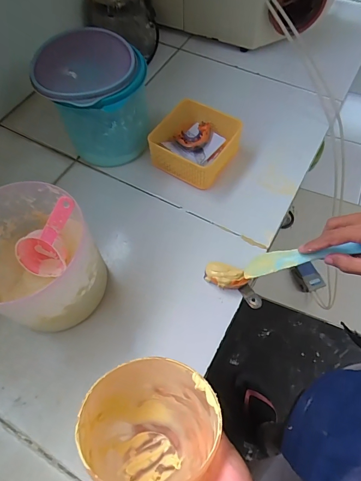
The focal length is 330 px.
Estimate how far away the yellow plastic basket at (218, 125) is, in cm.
61.5
